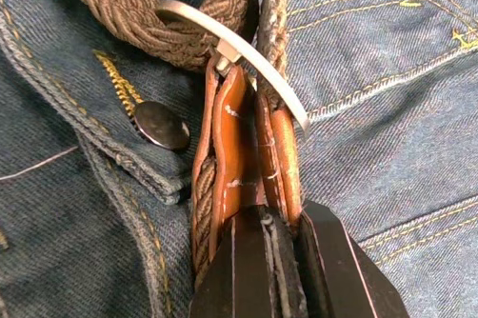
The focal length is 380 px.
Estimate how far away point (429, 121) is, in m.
0.126
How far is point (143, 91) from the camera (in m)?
0.099
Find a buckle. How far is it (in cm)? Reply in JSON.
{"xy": [235, 50], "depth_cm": 8.2}
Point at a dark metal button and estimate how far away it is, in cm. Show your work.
Position in the image: (162, 124)
Endpoints: (135, 108), (189, 145)
Size in the image = √((189 - 135)² + (145 - 108)²) = 65 px
Actual size ≈ 1.6 cm
Distance = focal length × actual size / size in the image = 380 × 1.6 / 65 = 9.4 cm
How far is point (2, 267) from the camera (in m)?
0.083
